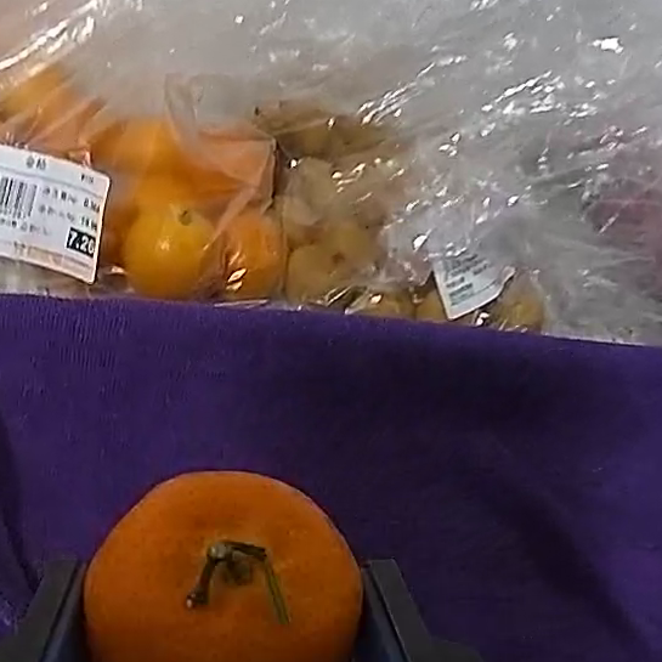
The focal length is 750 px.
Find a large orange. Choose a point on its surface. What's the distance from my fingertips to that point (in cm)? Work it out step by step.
Where the fingertips would meet: pixel (220, 584), depth: about 13.1 cm
Large orange: pixel (224, 589), depth: about 9.3 cm
Ahead = object depth - fingertip depth = 9.3 - 13.1 = -3.8 cm
Right of the fingertips: about 0.1 cm
Down from the fingertips: about -0.9 cm
Straight-line distance = sqrt(ahead^2 + right^2 + down^2) = sqrt((-3.8)^2 + 0.1^2 + (-0.9)^2) = 3.9 cm
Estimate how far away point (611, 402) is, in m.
0.253
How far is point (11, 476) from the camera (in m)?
0.199
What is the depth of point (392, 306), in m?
0.254
